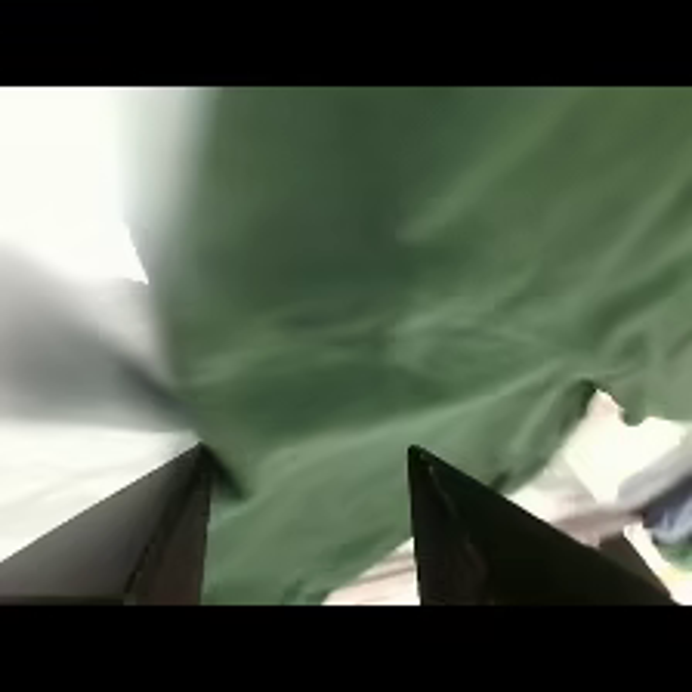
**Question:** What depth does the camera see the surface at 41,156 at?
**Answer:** 0.10 meters

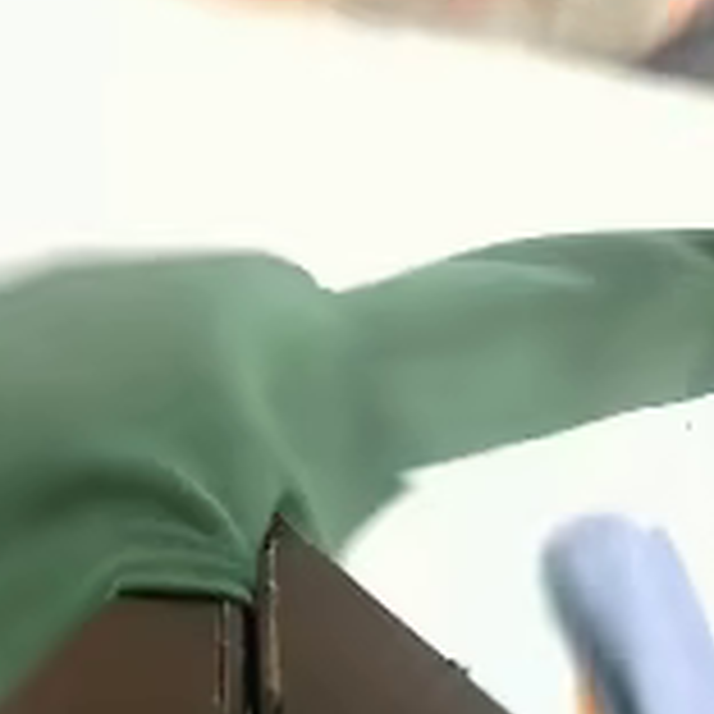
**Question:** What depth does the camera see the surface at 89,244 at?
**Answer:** 0.62 meters

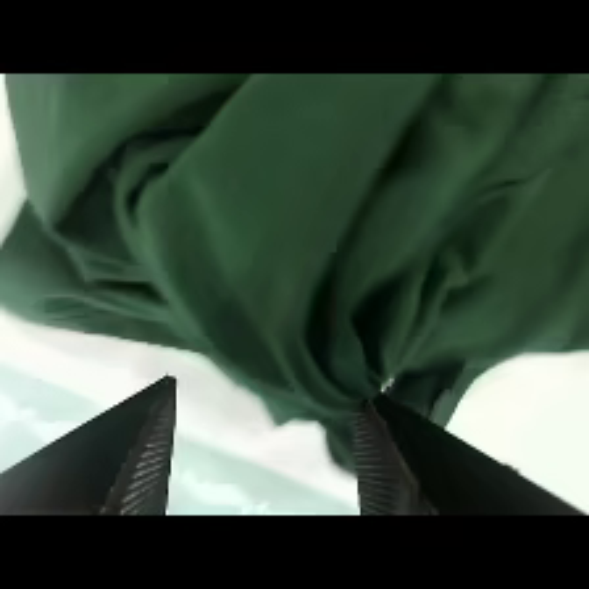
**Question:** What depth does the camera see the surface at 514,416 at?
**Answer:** 0.27 meters

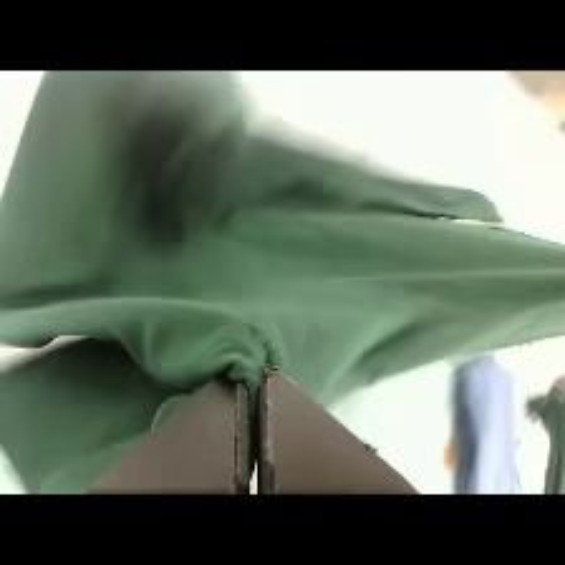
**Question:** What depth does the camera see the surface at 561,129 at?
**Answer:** 1.04 meters

